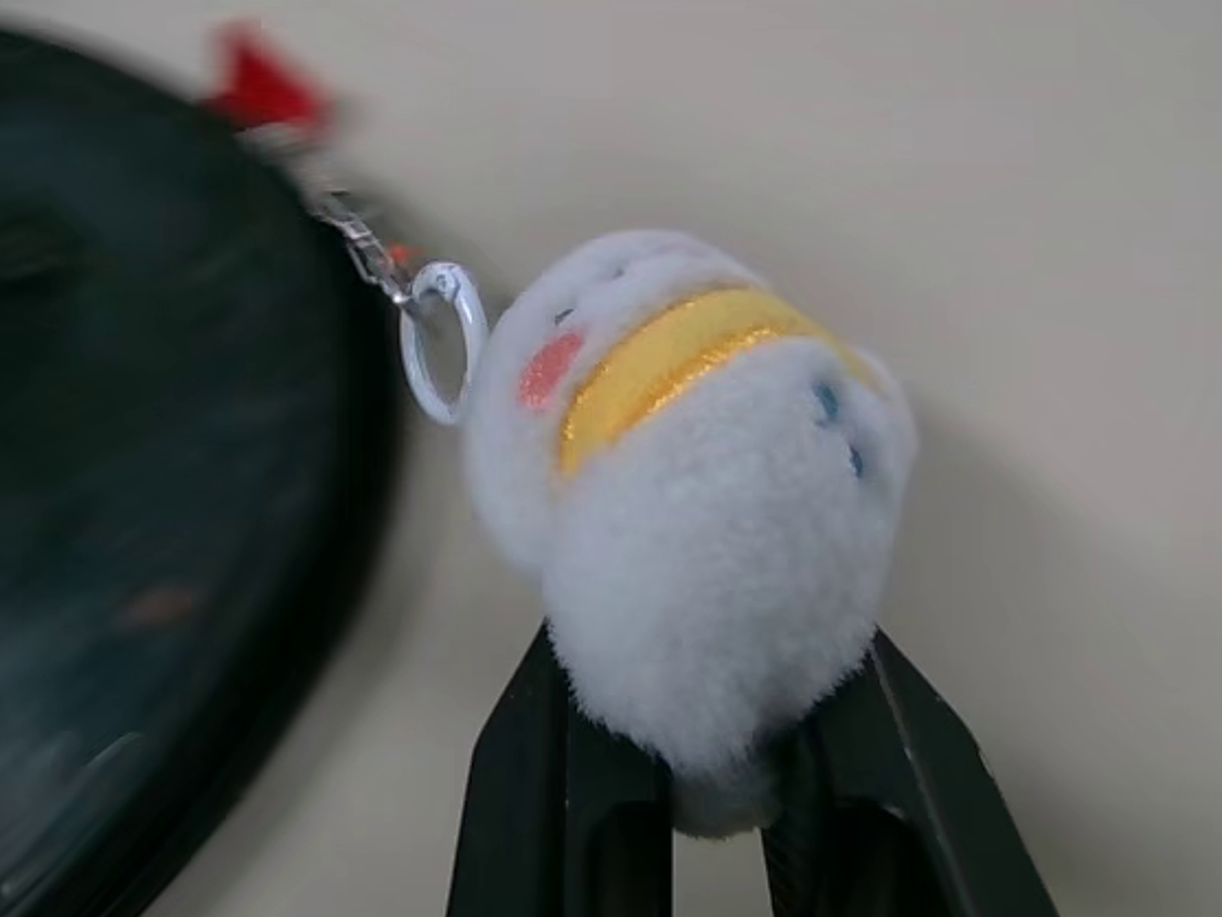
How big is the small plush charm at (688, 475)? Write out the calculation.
True size ≈ 3.8 cm
Edges: (571, 682), (786, 305)
Size in pixels = √((786 − 571)² + (682 − 305)²) = 434 px
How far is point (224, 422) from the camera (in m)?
0.131
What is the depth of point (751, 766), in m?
0.066
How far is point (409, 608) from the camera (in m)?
0.129
